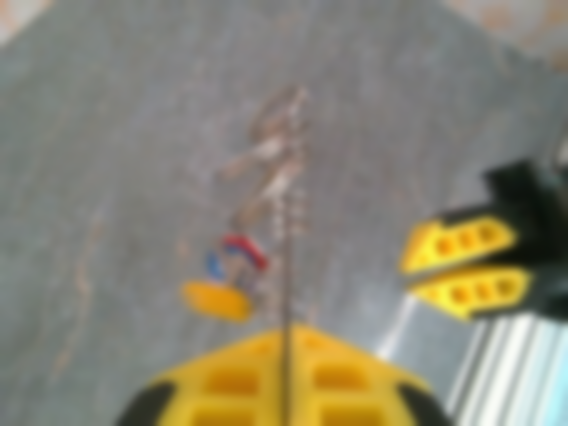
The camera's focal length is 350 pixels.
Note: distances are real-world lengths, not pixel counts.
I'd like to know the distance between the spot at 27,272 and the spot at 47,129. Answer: 7 inches
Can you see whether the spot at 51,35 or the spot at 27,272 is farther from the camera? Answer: the spot at 51,35
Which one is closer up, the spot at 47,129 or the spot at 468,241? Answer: the spot at 468,241
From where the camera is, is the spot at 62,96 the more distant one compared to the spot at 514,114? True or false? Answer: false
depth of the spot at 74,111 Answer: 17 inches
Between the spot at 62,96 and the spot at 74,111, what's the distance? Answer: 1 inch
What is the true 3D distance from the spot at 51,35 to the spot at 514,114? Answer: 26 inches
